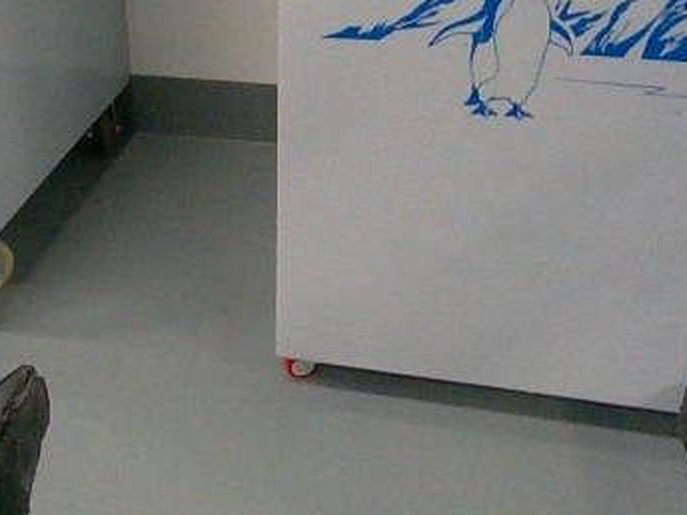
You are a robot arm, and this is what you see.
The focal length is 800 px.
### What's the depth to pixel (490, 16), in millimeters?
561 millimeters

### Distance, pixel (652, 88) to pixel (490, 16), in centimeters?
12.6 centimeters

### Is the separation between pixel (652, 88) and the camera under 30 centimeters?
no

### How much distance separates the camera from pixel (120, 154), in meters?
1.247 meters

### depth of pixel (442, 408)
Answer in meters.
0.836 meters

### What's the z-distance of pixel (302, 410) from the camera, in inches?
32.2 inches

